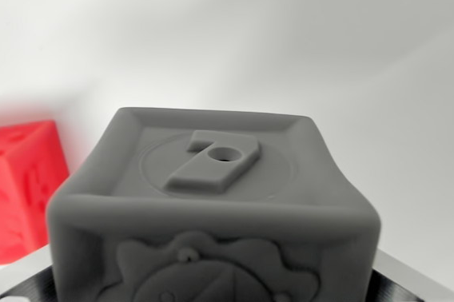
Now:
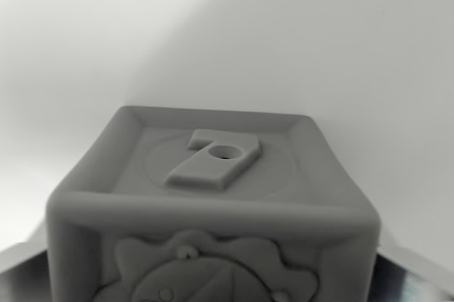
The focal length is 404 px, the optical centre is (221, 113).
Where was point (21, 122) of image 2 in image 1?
[229, 18]
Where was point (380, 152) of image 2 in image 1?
[421, 49]
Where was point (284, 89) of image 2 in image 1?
[374, 8]
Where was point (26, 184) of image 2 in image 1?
[224, 55]
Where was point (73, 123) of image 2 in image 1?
[257, 20]
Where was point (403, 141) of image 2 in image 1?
[434, 43]
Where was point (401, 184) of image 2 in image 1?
[430, 69]
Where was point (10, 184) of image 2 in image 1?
[215, 54]
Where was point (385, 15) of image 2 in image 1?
out of view
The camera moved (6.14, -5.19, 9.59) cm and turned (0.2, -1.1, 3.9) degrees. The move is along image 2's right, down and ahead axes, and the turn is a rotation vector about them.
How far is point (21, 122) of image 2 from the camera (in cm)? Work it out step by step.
In image 1: (229, 18)
Lens distortion: small
Corrected for the turn = (229, 18) rotated by (-0.2, 1.1, -3.9) degrees = (230, 19)
Shift in x = 230 - 21 = 209 px
Pixels from centre = 230 - 221 = 9 px
Depth = (focal length · move right - pixels from centre · move ahead) / shift = (404 · 6.14 - 9 · 9.59) / 209 = (2480.56 - 86.31) / 209 = 2394.25 / 209 = 11.5 cm
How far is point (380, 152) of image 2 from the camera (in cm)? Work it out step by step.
In image 1: (421, 49)
Lens distortion: small
Corrected for the turn = (421, 49) rotated by (-0.2, 1.1, -3.9) degrees = (426, 36)
Shift in y = 36 - 152 = -116 px
Pixels from centre = 36 - 113 = -77 px
Depth = (focal length · move down - pixels from centre · move ahead) / shift = (404 · (-5.19) - (-77) · 9.59) / (-116) = (-2096.76 - (-738.43)) / (-116) = -1358.33 / (-116) = 11.7 cm
